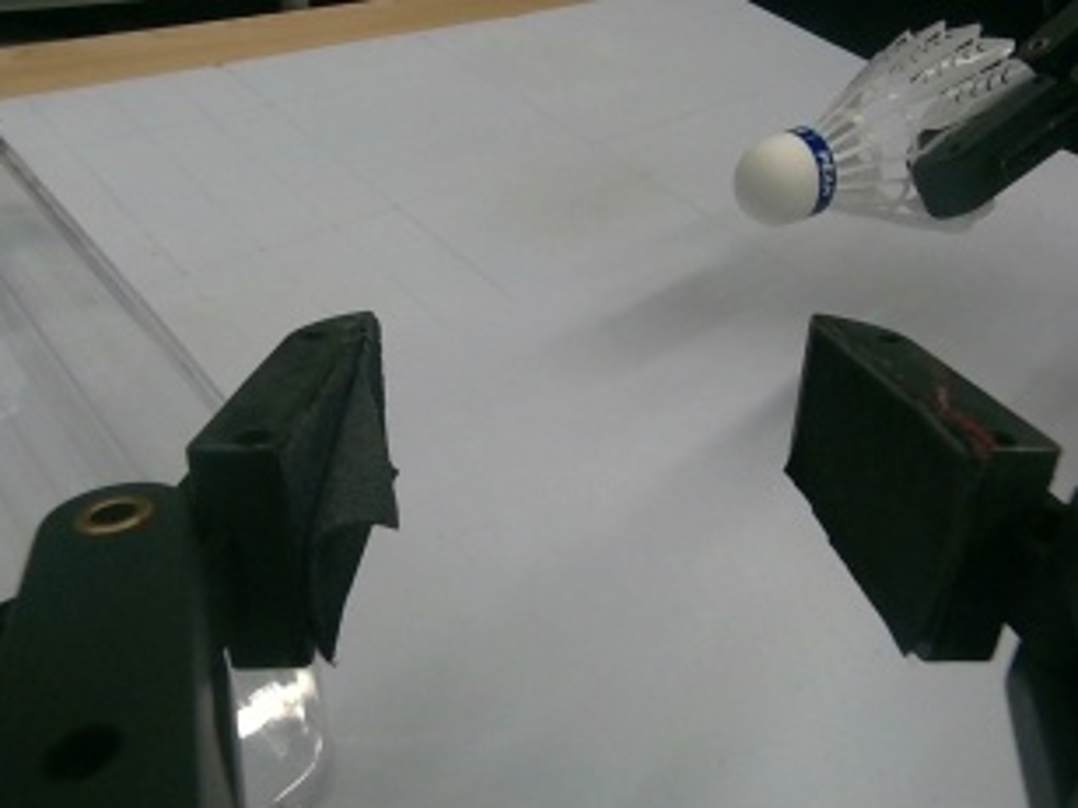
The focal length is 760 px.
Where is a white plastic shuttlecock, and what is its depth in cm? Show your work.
Position in the image: (838, 162)
Edge pixels: (784, 222), (1014, 50)
Apparent size = sqrt((1014 - 784)**2 + (222 - 50)**2) = 287 px
Physical size ~ 7.9 cm
Depth = focal length * physical size / apparent size = 760 * 7.9 / 287 = 20.9 cm
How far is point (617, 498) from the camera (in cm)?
22.4
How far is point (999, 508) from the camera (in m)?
0.076
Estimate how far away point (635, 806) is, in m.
0.164
